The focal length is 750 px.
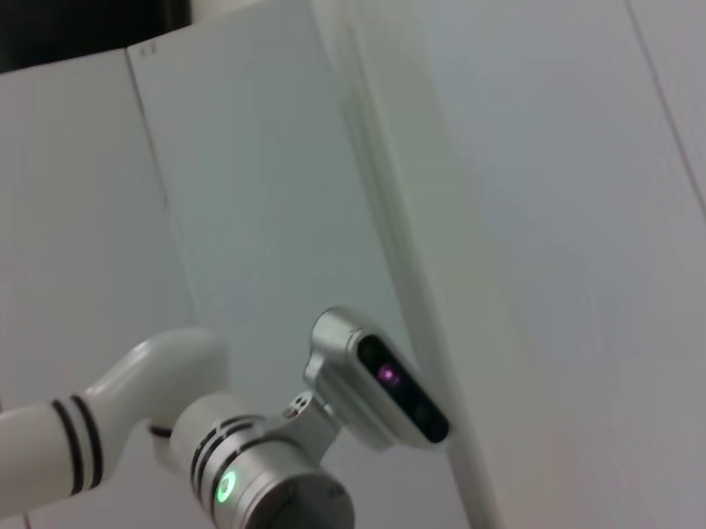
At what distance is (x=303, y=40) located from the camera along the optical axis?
1350 mm

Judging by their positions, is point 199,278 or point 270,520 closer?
point 270,520

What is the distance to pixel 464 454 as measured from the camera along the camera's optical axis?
4.262ft

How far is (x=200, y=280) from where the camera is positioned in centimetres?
133.8

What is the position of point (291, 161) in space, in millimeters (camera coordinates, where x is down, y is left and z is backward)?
(-183, 108, -1334)

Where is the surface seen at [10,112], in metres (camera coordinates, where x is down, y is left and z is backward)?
(-0.271, 0.610, -1.351)

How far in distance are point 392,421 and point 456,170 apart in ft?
2.010

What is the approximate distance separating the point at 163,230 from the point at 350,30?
0.477 meters

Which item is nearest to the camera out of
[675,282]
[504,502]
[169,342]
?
[169,342]

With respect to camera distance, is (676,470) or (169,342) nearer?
(169,342)

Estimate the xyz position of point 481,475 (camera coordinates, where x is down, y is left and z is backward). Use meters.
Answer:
(0.346, -0.210, -1.247)

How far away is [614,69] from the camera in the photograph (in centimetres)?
62.2

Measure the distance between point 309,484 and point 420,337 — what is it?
95.8 centimetres

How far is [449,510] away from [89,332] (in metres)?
0.688

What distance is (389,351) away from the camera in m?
0.417

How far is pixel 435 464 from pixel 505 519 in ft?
0.483

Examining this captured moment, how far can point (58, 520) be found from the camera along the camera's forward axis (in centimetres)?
129.6

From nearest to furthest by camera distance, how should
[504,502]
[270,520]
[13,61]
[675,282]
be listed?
[270,520] < [675,282] < [504,502] < [13,61]

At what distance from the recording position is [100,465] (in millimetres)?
452

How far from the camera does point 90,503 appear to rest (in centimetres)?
130.9

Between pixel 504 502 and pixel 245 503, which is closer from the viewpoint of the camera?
pixel 245 503

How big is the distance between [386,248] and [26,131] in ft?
2.210

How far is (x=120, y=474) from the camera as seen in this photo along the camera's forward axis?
4.322 feet
